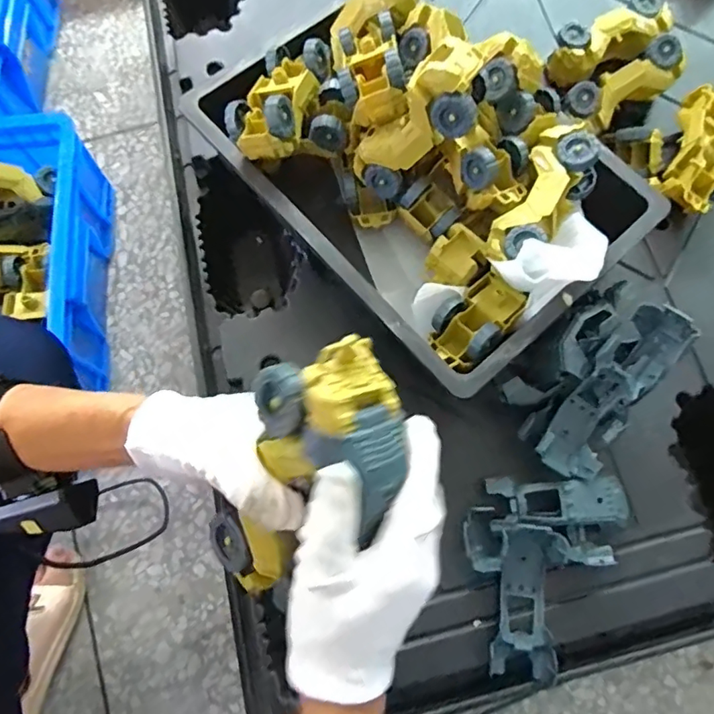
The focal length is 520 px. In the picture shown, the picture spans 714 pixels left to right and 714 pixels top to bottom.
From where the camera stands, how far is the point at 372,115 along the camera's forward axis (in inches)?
19.66

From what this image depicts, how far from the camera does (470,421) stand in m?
0.546

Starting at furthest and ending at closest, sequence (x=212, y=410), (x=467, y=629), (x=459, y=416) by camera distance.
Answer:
1. (x=459, y=416)
2. (x=467, y=629)
3. (x=212, y=410)

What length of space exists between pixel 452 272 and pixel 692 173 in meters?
0.305

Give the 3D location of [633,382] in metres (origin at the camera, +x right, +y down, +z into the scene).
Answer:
(0.262, 0.024, 0.486)

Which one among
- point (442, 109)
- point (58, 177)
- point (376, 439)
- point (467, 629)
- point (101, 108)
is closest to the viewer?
point (376, 439)

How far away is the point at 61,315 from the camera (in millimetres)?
590

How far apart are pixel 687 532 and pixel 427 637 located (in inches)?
11.02

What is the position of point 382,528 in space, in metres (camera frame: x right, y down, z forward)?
(0.013, 0.090, 0.272)

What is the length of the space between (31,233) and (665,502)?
0.833 metres

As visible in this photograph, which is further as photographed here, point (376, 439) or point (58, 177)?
point (58, 177)

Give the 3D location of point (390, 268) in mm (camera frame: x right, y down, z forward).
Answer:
(38, -99, 584)

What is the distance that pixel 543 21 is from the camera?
70.6 cm

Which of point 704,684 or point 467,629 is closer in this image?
point 467,629

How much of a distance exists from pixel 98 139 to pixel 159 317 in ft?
1.016

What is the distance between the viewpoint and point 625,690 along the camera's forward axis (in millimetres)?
571

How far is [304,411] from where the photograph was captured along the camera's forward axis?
0.262 metres

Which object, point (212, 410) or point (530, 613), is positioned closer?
point (212, 410)

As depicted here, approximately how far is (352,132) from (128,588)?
1.875 ft

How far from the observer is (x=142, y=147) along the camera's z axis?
2.586 feet

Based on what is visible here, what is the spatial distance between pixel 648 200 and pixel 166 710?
747 millimetres

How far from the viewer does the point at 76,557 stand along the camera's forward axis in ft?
1.984

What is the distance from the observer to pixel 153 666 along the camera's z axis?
59.2 centimetres
